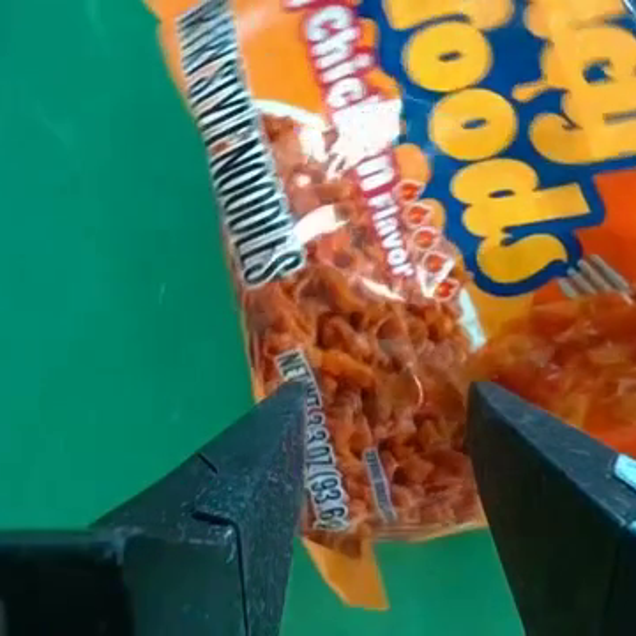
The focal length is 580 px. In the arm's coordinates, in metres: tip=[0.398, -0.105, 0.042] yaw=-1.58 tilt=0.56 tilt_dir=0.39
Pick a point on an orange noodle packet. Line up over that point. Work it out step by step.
Orange noodle packet: at (527, 230)
Spot straight below the gripper: (401, 415)
Offset right in the image: about 0.024 m
Offset up in the image: about 0.032 m
Image right, in the arm's axes = (cos(yaw), sin(yaw)) = (cos(-1.58), sin(-1.58)) = (-0.009, -1.000)
Image up, in the arm's axes = (-sin(yaw), cos(yaw)) = (1.000, -0.009)
Move = offset right * image right + offset up * image up = 0.024 * (-0.009, -1.000) + 0.032 * (1.000, -0.009) = (0.032, -0.024) m
Target = tip + move = (0.398, -0.105) + (0.032, -0.024) = (0.430, -0.129) m
Length of the move = sqrt(0.032^2 + (-0.024)^2) = 0.040 m
Lined up before the move (within 0.02 m)? 0.040 >= 0.02, so no
